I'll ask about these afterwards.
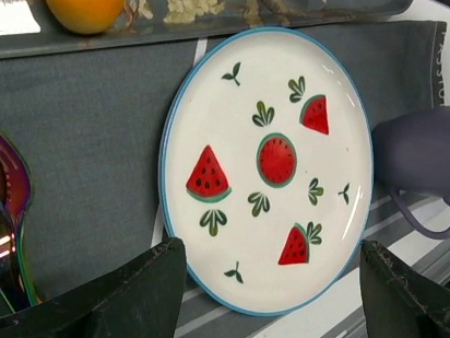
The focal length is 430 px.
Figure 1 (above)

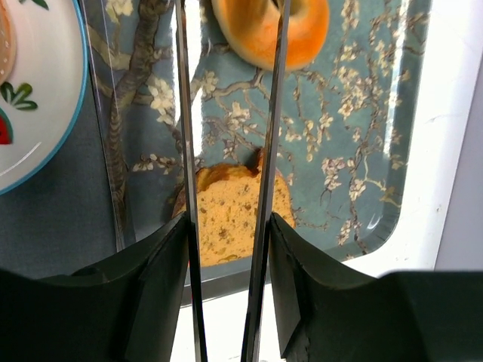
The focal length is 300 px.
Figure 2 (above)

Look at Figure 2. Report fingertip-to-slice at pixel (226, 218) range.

4.1 in

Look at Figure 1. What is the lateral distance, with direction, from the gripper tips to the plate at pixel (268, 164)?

Left by 0.4 in

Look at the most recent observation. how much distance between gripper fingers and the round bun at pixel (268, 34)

5.4 in

